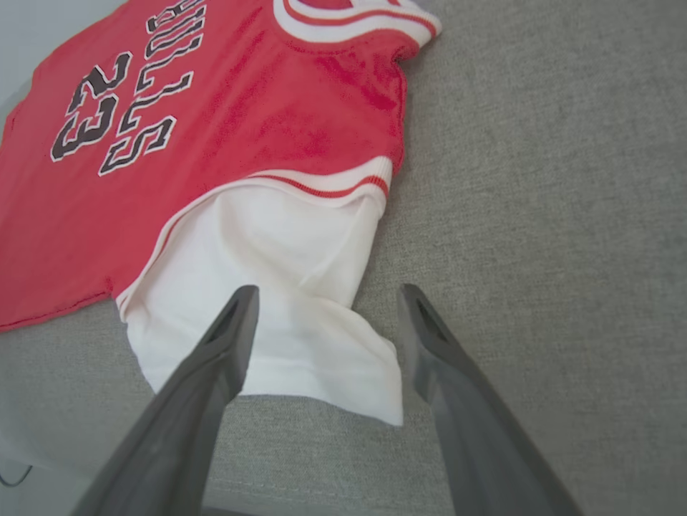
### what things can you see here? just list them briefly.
a sports jersey, white cloth, a grey fabric surface, two gripper fingers

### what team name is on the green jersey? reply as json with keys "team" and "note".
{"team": "bulls", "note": "the jersey is red, not green"}

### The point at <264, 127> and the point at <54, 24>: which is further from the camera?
the point at <54, 24>

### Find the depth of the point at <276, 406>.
14.8 centimetres

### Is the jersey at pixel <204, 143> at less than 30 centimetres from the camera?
yes

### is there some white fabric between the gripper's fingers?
yes, there is

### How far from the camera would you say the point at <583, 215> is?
11.1 centimetres

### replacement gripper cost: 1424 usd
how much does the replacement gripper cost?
the replacement gripper costs 1424 usd.

